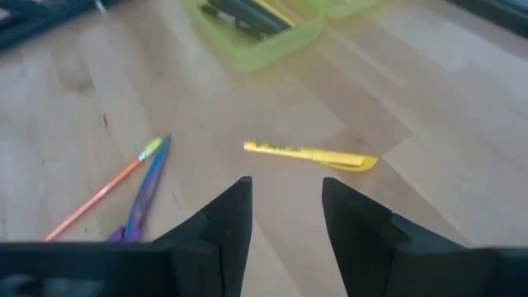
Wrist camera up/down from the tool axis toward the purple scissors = down
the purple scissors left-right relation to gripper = left
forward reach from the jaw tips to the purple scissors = 0.12 metres
